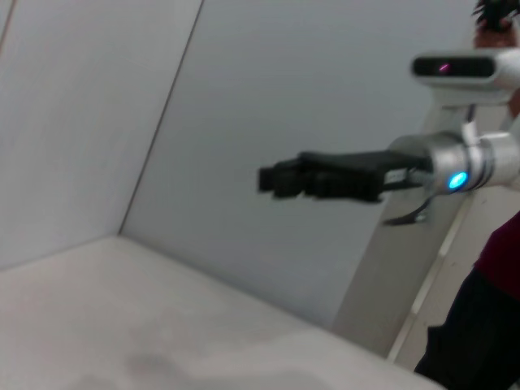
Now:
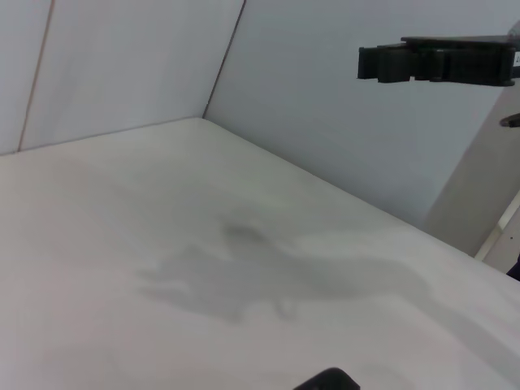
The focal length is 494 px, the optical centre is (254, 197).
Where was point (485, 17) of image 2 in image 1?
[362, 143]
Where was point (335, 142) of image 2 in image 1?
[246, 252]
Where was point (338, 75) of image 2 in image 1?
[243, 192]
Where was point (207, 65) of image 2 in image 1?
[121, 187]
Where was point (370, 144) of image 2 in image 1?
[276, 253]
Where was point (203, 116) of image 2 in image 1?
[119, 233]
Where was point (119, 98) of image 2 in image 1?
[31, 229]
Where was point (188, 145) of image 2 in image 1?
[102, 266]
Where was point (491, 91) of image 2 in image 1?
[374, 204]
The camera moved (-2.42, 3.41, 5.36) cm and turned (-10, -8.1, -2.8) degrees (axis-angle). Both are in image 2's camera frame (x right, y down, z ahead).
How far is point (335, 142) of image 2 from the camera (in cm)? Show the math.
Match in image 1: (246, 252)
Lens distortion: small
Corrected for the turn = (246, 252) rotated by (10, 8.1, 2.8) degrees = (316, 167)
Parallax in y = 167 - 142 = 25 px
Pixels from centre = 167 - 197 = -30 px
Depth = (focal length · move down - pixels from centre · move ahead) / parallax = (494 · 3.41 - (-30) · 5.36) / 25 = (1684.54 - (-160.8)) / 25 = 1845.34 / 25 = 73.8 cm
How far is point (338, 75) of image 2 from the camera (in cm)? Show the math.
Match in image 1: (243, 192)
Lens distortion: small
Corrected for the turn = (243, 192) rotated by (10, 8.1, 2.8) degrees = (316, 105)
Parallax in y = 105 - 75 = 30 px
Pixels from centre = 105 - 197 = -92 px
Depth = (focal length · move down - pixels from centre · move ahead) / parallax = (494 · 3.41 - (-92) · 5.36) / 30 = (1684.54 - (-493.12)) / 30 = 2177.66 / 30 = 72.6 cm
